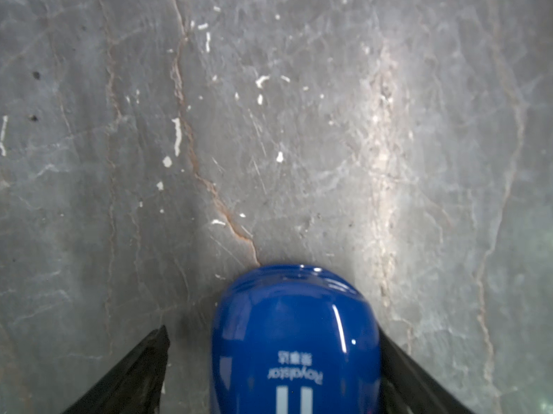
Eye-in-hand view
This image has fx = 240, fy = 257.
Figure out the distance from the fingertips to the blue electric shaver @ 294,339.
~0.031m

